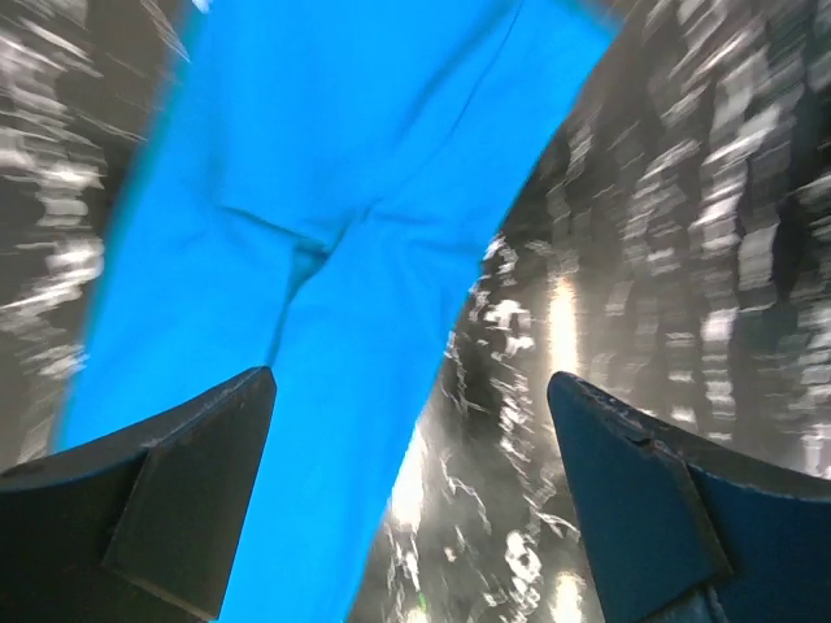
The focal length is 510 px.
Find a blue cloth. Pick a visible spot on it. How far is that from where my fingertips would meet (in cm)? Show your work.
Where the fingertips would meet: at (410, 382), depth ≈ 14.9 cm
Blue cloth: at (339, 158), depth ≈ 31.6 cm
Ahead = object depth - fingertip depth = 31.6 - 14.9 = 16.7 cm
Right of the fingertips ≈ -4.7 cm
Down from the fingertips ≈ -11.8 cm
Distance = √(ahead² + right² + down²) = √(16.7² + (-4.7)² + (-11.8)²) = 21.0 cm
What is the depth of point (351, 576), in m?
0.370
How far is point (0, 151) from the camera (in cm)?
28.1
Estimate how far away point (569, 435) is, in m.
0.132
